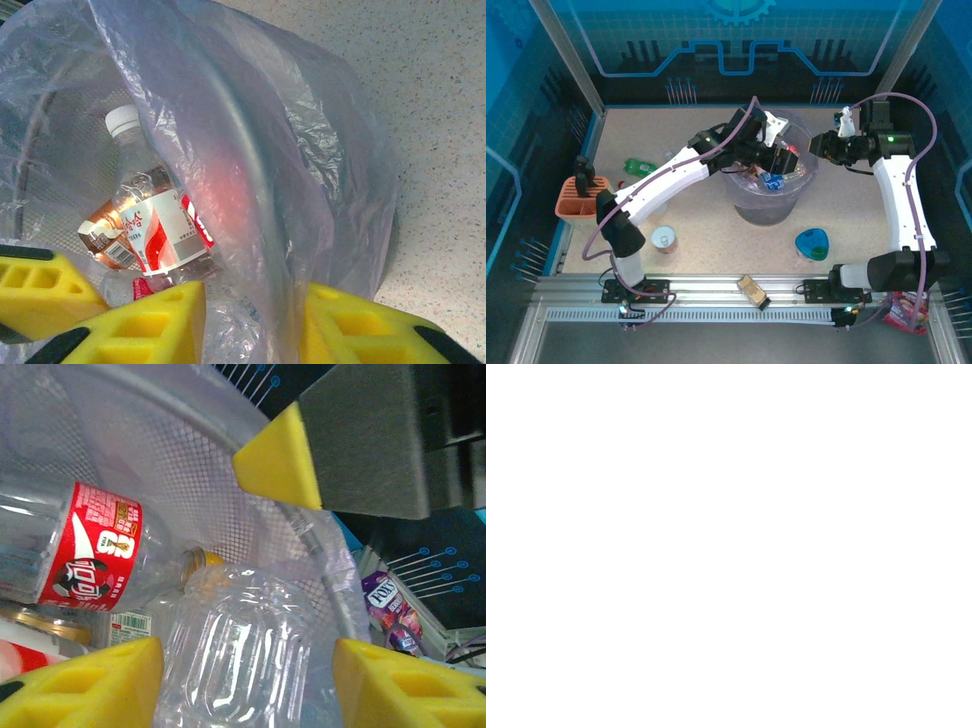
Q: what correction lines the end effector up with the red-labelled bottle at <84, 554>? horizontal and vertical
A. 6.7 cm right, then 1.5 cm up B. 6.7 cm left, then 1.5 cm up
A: B. 6.7 cm left, then 1.5 cm up
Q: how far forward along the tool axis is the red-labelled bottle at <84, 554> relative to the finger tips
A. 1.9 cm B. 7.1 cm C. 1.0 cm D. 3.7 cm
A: D. 3.7 cm
